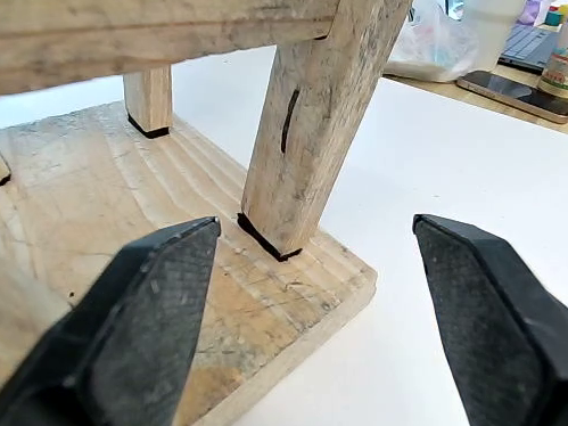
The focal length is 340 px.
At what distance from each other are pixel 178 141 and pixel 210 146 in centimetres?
2.2

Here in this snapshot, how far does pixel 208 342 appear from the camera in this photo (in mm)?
131

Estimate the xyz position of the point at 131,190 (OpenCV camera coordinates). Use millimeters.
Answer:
(-84, -12, 199)

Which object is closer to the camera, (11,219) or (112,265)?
(112,265)

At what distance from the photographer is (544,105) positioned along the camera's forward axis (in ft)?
1.357

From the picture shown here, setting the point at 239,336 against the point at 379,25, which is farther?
the point at 239,336

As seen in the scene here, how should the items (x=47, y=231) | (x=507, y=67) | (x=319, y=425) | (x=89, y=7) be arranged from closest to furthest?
1. (x=89, y=7)
2. (x=319, y=425)
3. (x=47, y=231)
4. (x=507, y=67)

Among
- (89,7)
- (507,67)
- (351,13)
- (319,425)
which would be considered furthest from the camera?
(507,67)

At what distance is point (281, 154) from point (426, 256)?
0.229ft

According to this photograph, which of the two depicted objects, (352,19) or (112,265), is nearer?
(112,265)

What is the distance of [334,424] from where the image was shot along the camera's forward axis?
0.132 meters

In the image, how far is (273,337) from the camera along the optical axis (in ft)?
0.437

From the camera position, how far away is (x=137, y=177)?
0.208m

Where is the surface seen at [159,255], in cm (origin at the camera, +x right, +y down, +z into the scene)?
(-2.5, 0.9, 7.3)

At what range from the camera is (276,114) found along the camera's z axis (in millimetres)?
133

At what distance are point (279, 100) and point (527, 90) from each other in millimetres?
481

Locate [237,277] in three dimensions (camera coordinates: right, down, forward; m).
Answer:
(-0.020, 0.028, 0.155)

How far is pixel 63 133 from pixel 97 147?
0.100ft

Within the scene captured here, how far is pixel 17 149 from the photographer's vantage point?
22.4 cm

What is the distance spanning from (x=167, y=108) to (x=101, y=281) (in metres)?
0.189

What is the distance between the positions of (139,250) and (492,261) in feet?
0.231

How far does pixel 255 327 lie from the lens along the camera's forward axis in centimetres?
13.6

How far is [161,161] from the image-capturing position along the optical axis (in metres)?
0.221
